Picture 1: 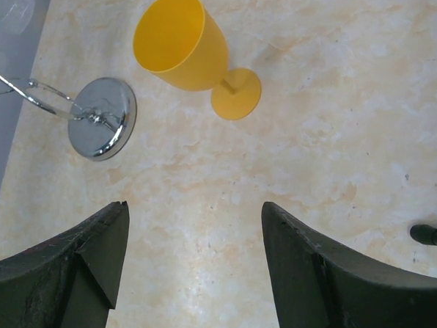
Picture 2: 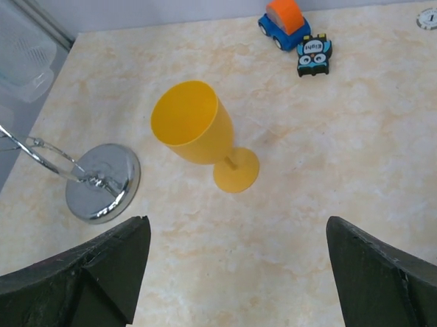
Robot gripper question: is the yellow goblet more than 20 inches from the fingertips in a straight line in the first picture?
no
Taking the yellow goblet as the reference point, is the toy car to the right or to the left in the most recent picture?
right
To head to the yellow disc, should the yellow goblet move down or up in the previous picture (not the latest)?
down
